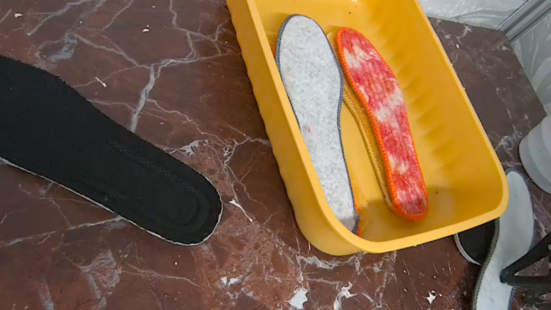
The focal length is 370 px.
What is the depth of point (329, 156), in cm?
37.1
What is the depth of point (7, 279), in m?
0.256
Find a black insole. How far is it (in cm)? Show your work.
Pixel: (24, 113)
Edges: (62, 185), (99, 111)
Size in pixels = √((99 - 62)² + (185 - 111)²) = 83 px
Actual size ≈ 6.8 cm
Depth = focal length × actual size / size in pixels = 370 × 6.8 / 83 = 30.3 cm
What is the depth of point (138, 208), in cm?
30.1
